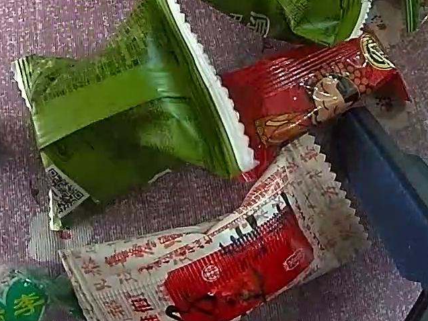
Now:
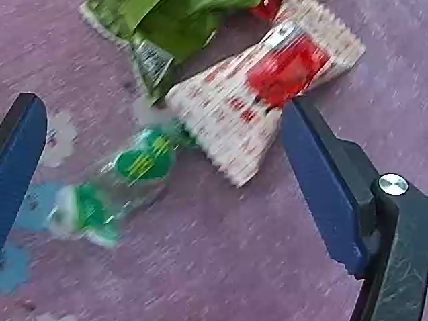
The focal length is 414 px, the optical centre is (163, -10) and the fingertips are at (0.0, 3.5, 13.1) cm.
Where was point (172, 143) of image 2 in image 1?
[48, 303]
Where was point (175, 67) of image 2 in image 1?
[89, 207]
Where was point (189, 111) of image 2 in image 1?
[80, 283]
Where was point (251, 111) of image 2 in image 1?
[158, 319]
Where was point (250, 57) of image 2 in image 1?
[183, 252]
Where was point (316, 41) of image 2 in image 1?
[304, 225]
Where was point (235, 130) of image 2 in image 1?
out of view
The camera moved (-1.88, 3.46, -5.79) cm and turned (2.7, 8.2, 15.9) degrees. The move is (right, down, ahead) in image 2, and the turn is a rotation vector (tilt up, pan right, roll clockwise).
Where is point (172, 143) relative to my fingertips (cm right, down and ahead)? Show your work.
In image 1: (48, 303)
Lens distortion: too large to triangulate
Depth by eye ≈ 12.3 cm
Right of the camera ≈ 0.3 cm
Down from the camera ≈ 4.8 cm
Offset = (right, down, depth) - fingertips = (0.3, 4.8, 12.3) - (0.0, 3.5, 13.1) = (0.3, 1.3, -0.8) cm
Is that point where the fingertips would close? maybe
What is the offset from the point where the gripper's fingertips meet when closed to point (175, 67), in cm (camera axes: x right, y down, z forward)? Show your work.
In image 1: (89, 207)
Lens distortion: too large to triangulate
Depth by eye ≈ 14.6 cm
Right of the camera = (x - centre x) · depth / focal length = (175 - 163) · 14.6 / 414 = 0.4 cm
Down from the camera = (y - centre y) · depth / focal length = (67 - (-10)) · 14.6 / 414 = 2.7 cm
Offset = (right, down, depth) - fingertips = (0.4, 2.7, 14.6) - (0.0, 3.5, 13.1) = (0.4, -0.8, 1.5) cm
Is that point where the fingertips would close? no
